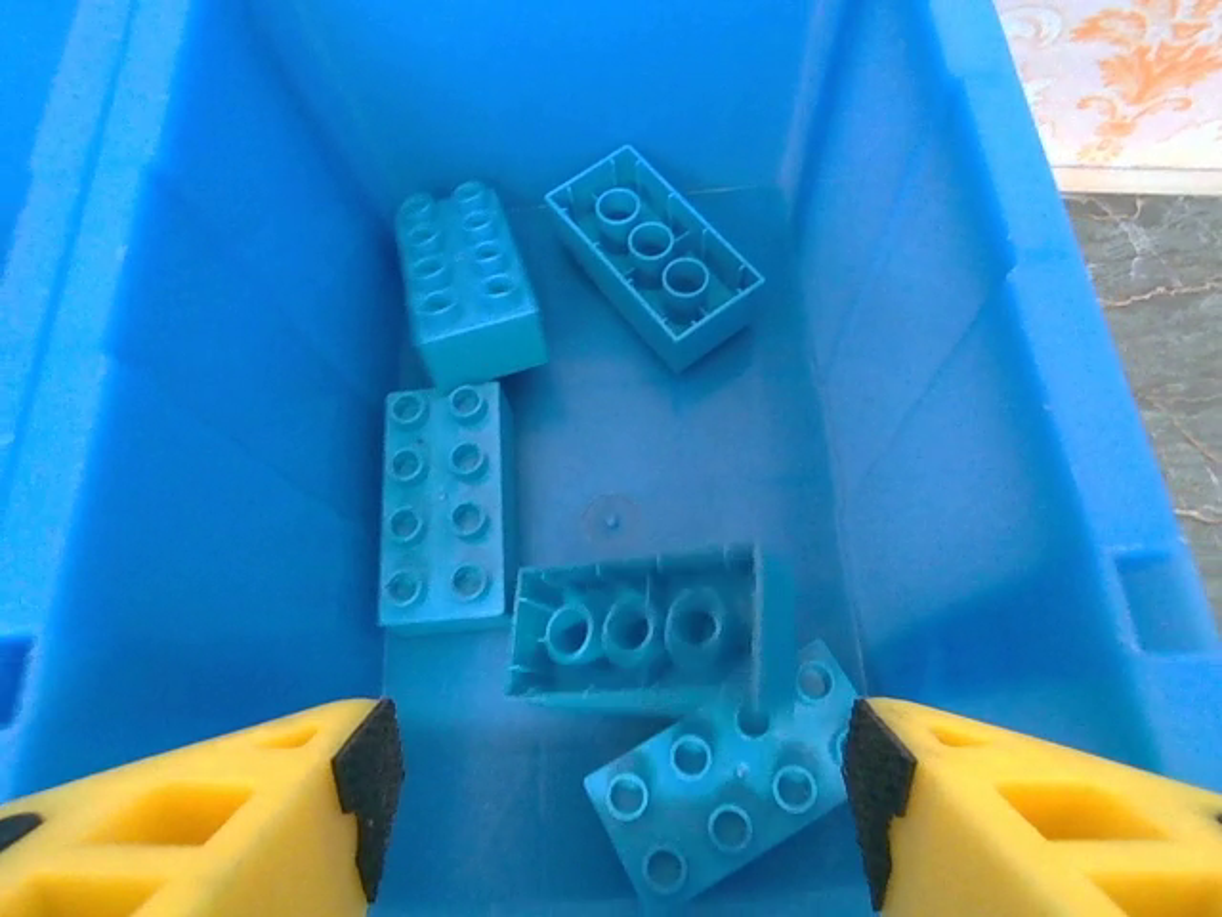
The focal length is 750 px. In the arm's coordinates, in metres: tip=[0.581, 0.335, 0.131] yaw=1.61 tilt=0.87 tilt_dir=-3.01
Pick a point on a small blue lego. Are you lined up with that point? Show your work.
Small blue lego: at (646, 635)
Spot straight below the gripper: (659, 750)
Gap right in the picture ≈ -0.002 m
Gap up in the picture ≈ 0.024 m
Picture right, in the arm's axes = (cos(yaw), sin(yaw)) = (cos(1.61), sin(1.61)) = (-0.039, 0.999)
Picture up, in the arm's axes = (-sin(yaw), cos(yaw)) = (-0.999, -0.039)
Move = gap right × picture right + gap up × picture up = -0.002 × (-0.039, 0.999) + 0.024 × (-0.999, -0.039) = (-0.024, -0.003) m
Goal = tip + move = (0.581, 0.335) + (-0.024, -0.003) = (0.557, 0.332) m
Length of the move = √((-0.024)² + (-0.003)²) = 0.024 m
Lined up (within 0.02 m)? 0.024 ≥ 0.02, so no
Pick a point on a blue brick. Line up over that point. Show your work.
Blue brick: at (736, 778)
Spot straight below the gripper: (659, 750)
Gap right in the picture ≈ 0.017 m
Gap up in the picture ≈ -0.006 m
Picture right, in the arm's axes = (cos(yaw), sin(yaw)) = (cos(1.61), sin(1.61)) = (-0.039, 0.999)
Picture up, in the arm's axes = (-sin(yaw), cos(yaw)) = (-0.999, -0.039)
Move = gap right × picture right + gap up × picture up = 0.017 × (-0.039, 0.999) + (-0.006) × (-0.999, -0.039) = (0.005, 0.017) m
Goal = tip + move = (0.581, 0.335) + (0.005, 0.017) = (0.586, 0.352) m
Length of the move = √(0.005² + 0.017²) = 0.018 m
Lined up already (within 0.02 m)? 0.018 < 0.02, so yes
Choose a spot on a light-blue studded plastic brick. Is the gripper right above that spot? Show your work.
Light-blue studded plastic brick: at (676, 281)
Spot straight below the gripper: (659, 750)
Gap right in the picture ≈ 0.007 m
Gap up in the picture ≈ 0.125 m
Picture right, in the arm's axes = (cos(yaw), sin(yaw)) = (cos(1.61), sin(1.61)) = (-0.039, 0.999)
Picture up, in the arm's axes = (-sin(yaw), cos(yaw)) = (-0.999, -0.039)
Move = gap right × picture right + gap up × picture up = 0.007 × (-0.039, 0.999) + 0.125 × (-0.999, -0.039) = (-0.125, 0.002) m
Goal = tip + move = (0.581, 0.335) + (-0.125, 0.002) = (0.456, 0.337) m
Length of the move = √((-0.125)² + 0.002²) = 0.125 m
Lined up (within 0.02 m)? 0.125 ≥ 0.02, so no
